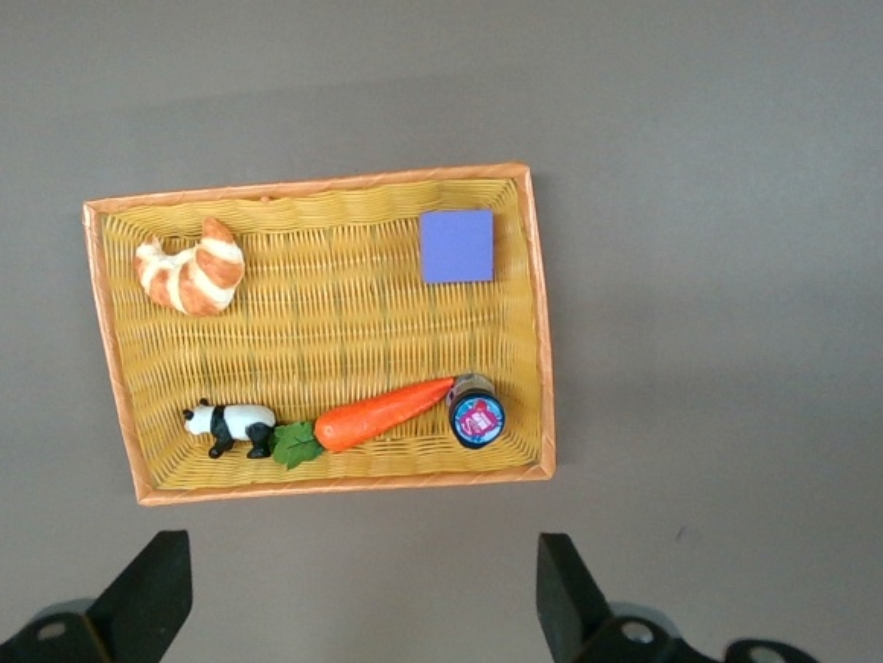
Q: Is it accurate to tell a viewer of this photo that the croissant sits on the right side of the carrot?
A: no
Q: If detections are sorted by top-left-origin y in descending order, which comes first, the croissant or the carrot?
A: the carrot
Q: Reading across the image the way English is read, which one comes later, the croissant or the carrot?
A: the carrot
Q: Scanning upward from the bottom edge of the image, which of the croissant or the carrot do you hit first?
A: the carrot
